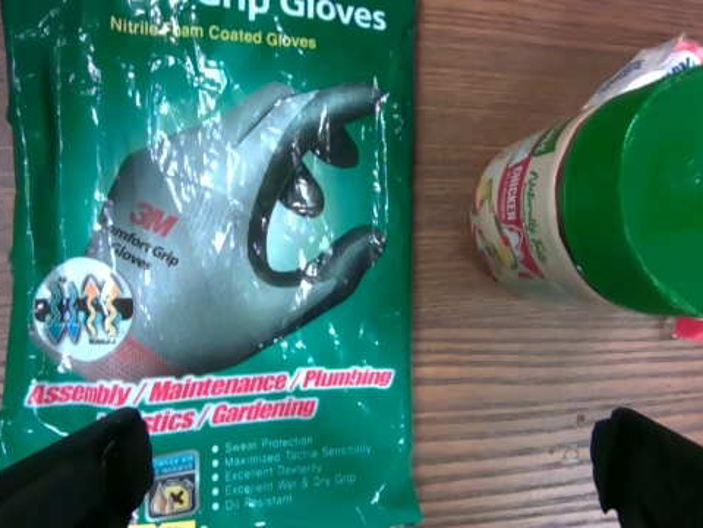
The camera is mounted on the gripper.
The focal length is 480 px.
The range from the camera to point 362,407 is 16.9 cm.
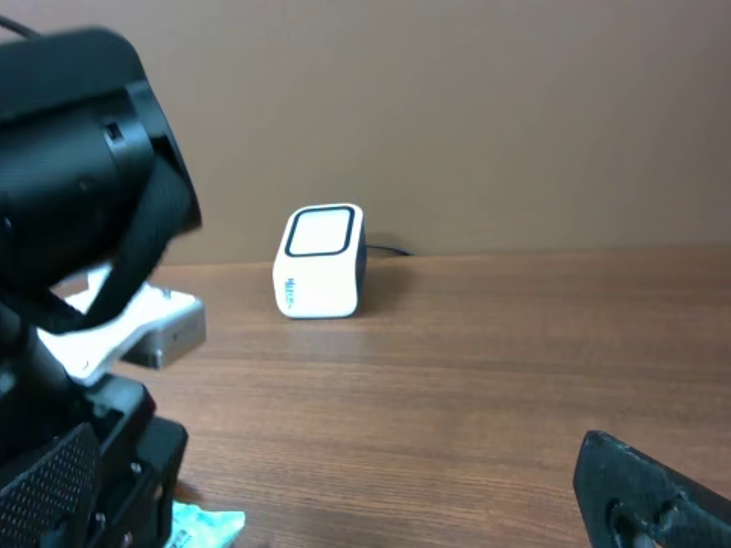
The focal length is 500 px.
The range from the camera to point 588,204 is 58.1 cm.
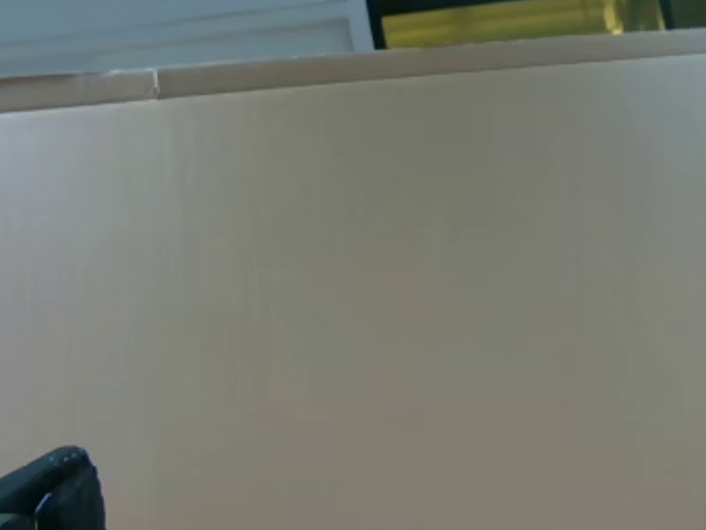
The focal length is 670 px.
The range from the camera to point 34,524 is 8.5 cm.
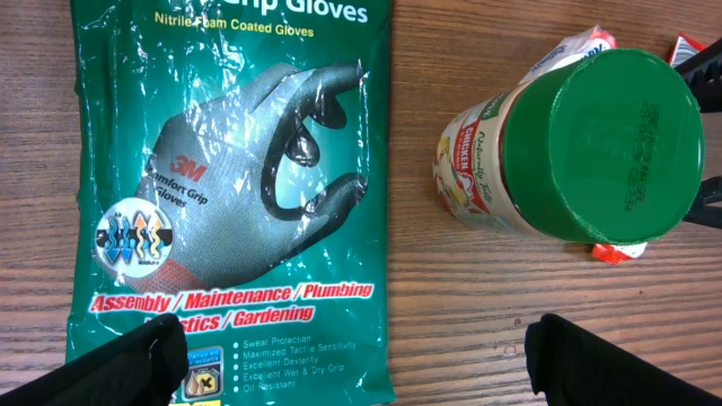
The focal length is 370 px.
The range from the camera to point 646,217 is 12.3 cm.
